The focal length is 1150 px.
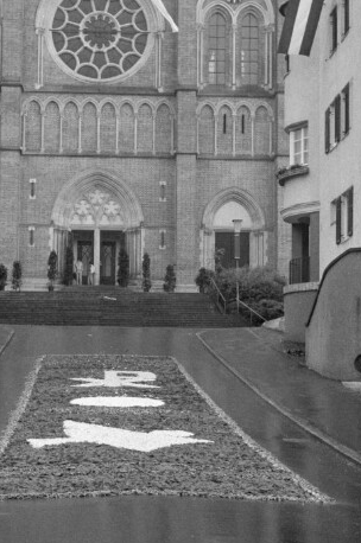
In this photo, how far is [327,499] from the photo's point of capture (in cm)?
1153

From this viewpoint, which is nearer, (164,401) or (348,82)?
(164,401)

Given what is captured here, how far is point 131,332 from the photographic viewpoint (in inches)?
1408

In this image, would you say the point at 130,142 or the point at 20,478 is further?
the point at 130,142

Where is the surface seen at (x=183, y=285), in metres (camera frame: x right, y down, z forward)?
(0.14, 0.65, 54.61)

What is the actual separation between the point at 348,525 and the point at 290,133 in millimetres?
26064

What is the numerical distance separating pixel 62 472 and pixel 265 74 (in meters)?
46.2

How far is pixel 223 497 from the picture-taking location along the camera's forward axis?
11.4 metres

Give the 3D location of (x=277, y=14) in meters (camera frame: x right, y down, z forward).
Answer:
(4.75, -12.62, 56.81)

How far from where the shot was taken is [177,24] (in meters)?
56.6

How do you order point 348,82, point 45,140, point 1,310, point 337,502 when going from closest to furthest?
1. point 337,502
2. point 348,82
3. point 1,310
4. point 45,140

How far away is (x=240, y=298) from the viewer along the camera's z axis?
4353 centimetres

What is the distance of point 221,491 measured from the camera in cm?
1166

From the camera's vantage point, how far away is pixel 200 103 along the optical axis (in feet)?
185

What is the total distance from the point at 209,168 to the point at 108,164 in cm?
495

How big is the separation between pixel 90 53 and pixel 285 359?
32132mm

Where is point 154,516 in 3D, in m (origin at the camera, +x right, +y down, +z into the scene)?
(-0.23, 2.20, 10.25)

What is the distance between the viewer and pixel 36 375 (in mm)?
24094

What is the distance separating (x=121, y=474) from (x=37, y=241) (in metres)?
43.2

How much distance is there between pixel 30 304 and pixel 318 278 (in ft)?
45.0

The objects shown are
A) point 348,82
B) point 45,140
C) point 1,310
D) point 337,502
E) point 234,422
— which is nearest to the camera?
point 337,502

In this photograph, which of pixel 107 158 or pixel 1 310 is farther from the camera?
pixel 107 158

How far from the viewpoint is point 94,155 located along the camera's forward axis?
56.3 m
